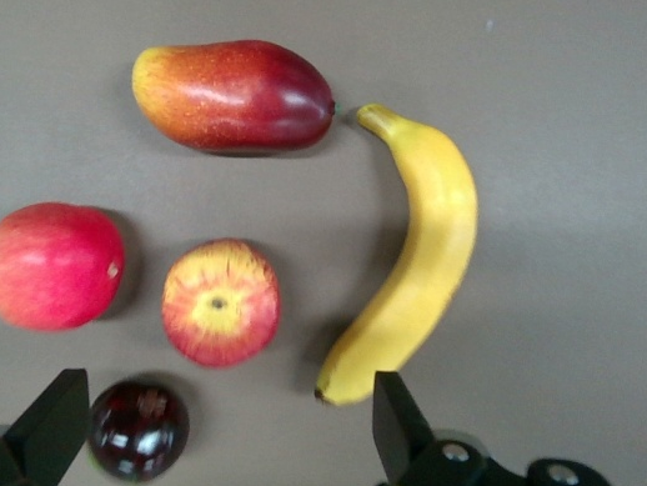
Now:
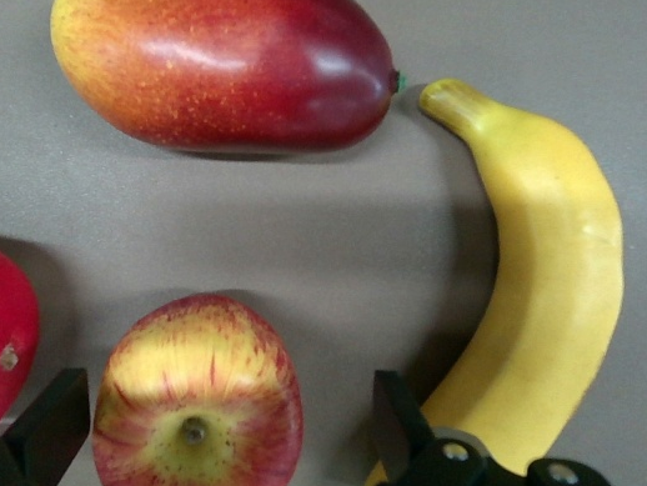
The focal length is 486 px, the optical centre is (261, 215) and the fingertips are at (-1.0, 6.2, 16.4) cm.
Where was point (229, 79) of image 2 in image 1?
[235, 110]
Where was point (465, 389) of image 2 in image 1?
[383, 293]
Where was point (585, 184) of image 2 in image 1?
[452, 167]
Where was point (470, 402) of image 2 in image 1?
[385, 301]
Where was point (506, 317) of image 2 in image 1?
[409, 250]
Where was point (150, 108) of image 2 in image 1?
[191, 127]
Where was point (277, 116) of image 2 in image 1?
[263, 130]
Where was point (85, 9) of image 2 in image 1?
[154, 72]
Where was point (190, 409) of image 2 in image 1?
[216, 289]
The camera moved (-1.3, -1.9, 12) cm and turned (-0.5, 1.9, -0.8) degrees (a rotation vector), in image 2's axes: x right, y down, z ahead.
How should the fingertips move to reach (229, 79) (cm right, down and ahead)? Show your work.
In image 1: (235, 110)
Lens distortion: small
Without the rotation = (235, 110) rotated by (0.5, -1.9, 0.8) degrees = (220, 105)
Parallax in y = 105 - 79 = 26 px
Pixels from centre = 105 - 215 = -110 px
Depth = (focal length × move down - pixels from centre × move ahead) / parallax = (486 × (-1.9) - (-110) × 12) / 26 = (-923.4 - (-1320)) / 26 = 396.6 / 26 = 15.3 cm
Right of the camera = (x - centre x) × depth / focal length = (229 - 261) × 15.3 / 486 = -1.0 cm
Down from the camera = (y - centre y) × depth / focal length = (79 - 215) × 15.3 / 486 = -4.3 cm
Offset = (right, down, depth) - fingertips = (-1.0, -4.3, 15.3) - (-1.0, 6.2, 16.4) = (0.0, -10.5, -1.1) cm
Between the fingers? no
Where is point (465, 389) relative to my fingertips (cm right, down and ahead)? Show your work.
In image 1: (383, 293)
Lens distortion: small
Without the rotation = (383, 293) rotated by (0.5, -1.9, 0.8) degrees = (365, 290)
Parallax in x = 365 - 465 = -100 px
Pixels from centre = 365 - 261 = 104 px
Depth = (focal length × move right - pixels from centre × move ahead) / parallax = (486 × (-1.3) - 104 × 12) / (-100) = (-631.8 - 1248) / (-100) = -1879.8 / (-100) = 18.8 cm
Right of the camera = (x - centre x) × depth / focal length = (465 - 261) × 18.8 / 486 = 7.9 cm
Down from the camera = (y - centre y) × depth / focal length = (389 - 215) × 18.8 / 486 = 6.7 cm
Offset = (right, down, depth) - fingertips = (7.9, 6.7, 18.8) - (-1.0, 6.2, 16.4) = (8.9, 0.5, 2.4) cm
Between the fingers? no
